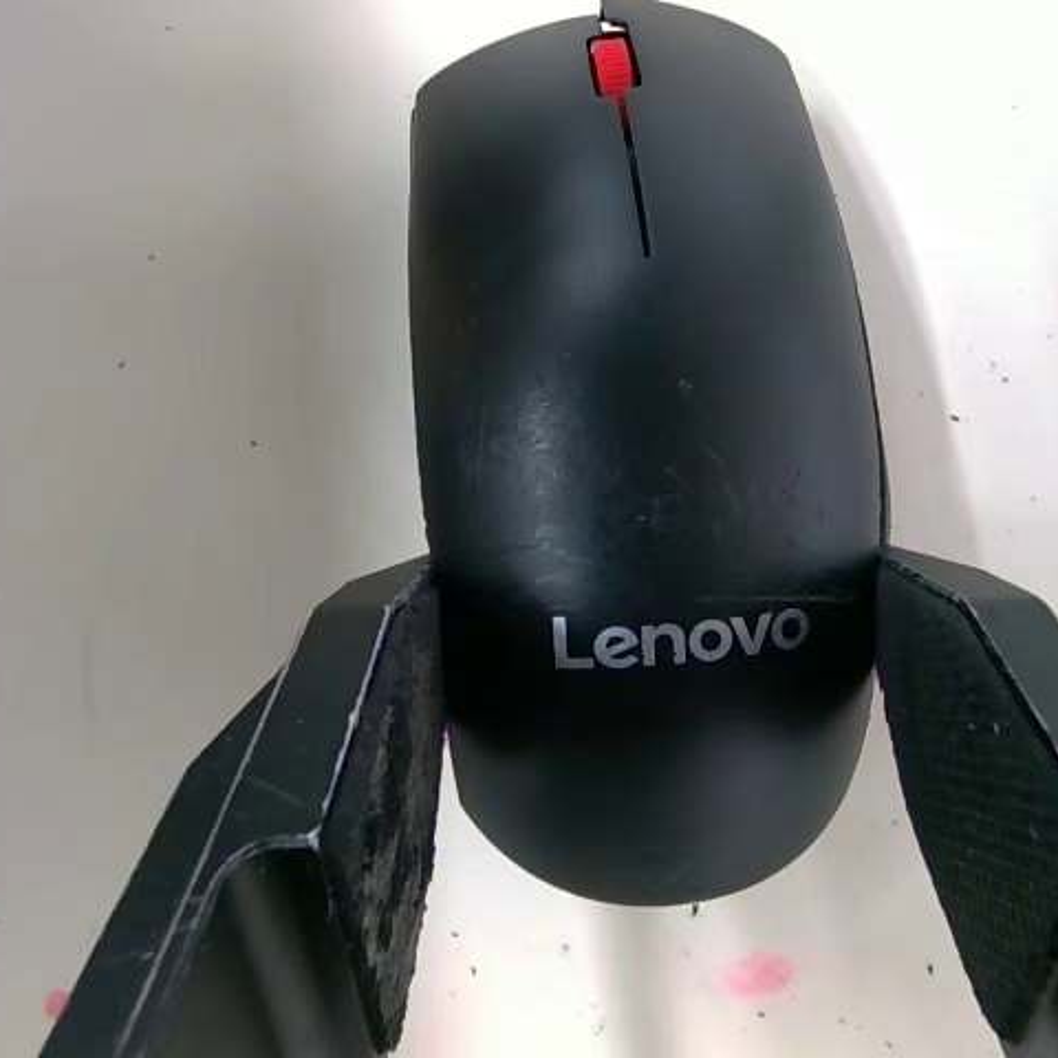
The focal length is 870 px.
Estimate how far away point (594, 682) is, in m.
0.086
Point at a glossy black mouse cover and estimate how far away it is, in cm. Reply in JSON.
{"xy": [651, 472], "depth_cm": 8.7}
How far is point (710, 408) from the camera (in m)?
0.089
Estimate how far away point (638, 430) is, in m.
0.088
